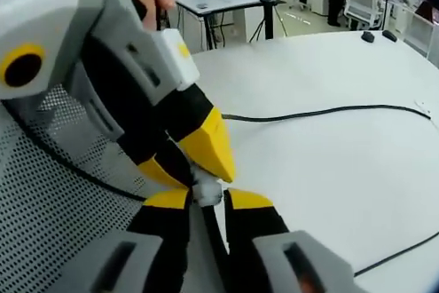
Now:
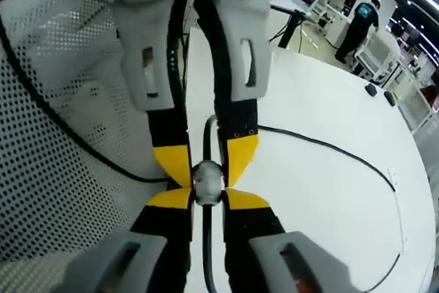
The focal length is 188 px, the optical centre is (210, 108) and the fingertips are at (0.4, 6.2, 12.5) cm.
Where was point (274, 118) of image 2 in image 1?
[279, 108]
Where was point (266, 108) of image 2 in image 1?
[267, 102]
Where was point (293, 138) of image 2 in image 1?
[305, 118]
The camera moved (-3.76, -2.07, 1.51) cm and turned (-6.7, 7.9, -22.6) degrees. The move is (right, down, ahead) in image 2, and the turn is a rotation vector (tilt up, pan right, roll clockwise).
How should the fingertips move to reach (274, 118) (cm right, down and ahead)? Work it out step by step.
Match in image 1: (279, 108)
Lens distortion: small
With the camera's turn undone = (279, 108) rotated by (6.7, -7.9, 22.6) degrees = (251, 108)
Shift in x = 251 - 274 = -23 px
Pixels from centre = 251 - 210 = 41 px
Depth = (focal length · move right - pixels from centre · move ahead) / shift = (188 · (-3.76) - 41 · 1.51) / (-23) = (-706.88 - 61.91) / (-23) = -768.79 / (-23) = 33.4 cm
Right of the camera ≈ 11.8 cm
Down from the camera ≈ 1.9 cm
From the fingertips = (right, down, depth) - fingertips = (11.8, 1.9, 33.4) - (0.4, 6.2, 12.5) = (11.4, -4.3, 20.9) cm
Would closing now pinch that exact spot? no
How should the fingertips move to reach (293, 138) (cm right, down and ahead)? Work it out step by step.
Match in image 1: (305, 118)
Lens distortion: significant, but it mostly cancels in the depth
With the camera's turn undone = (305, 118) rotated by (6.7, -7.9, 22.6) degrees = (268, 125)
Shift in x = 268 - 293 = -25 px
Pixels from centre = 268 - 210 = 58 px
Depth = (focal length · move right - pixels from centre · move ahead) / shift = (188 · (-3.76) - 58 · 1.51) / (-25) = (-706.88 - 87.58) / (-25) = -794.46 / (-25) = 31.8 cm
Right of the camera ≈ 15.3 cm
Down from the camera ≈ 5.6 cm
From the fingertips = (right, down, depth) - fingertips = (15.3, 5.6, 31.8) - (0.4, 6.2, 12.5) = (14.9, -0.6, 19.3) cm
Would closing now pinch that exact spot? no
